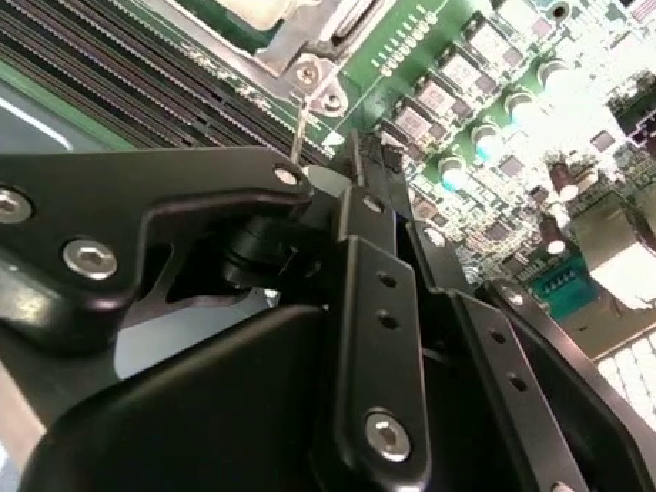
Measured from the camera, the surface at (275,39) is 6.5 in away.
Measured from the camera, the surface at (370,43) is 6.7 in away.
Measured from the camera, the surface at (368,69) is 6.9 in away.
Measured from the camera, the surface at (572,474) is 3.1 in away.
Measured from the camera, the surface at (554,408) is 4.3 in away.
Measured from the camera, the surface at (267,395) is 2.9 in away.
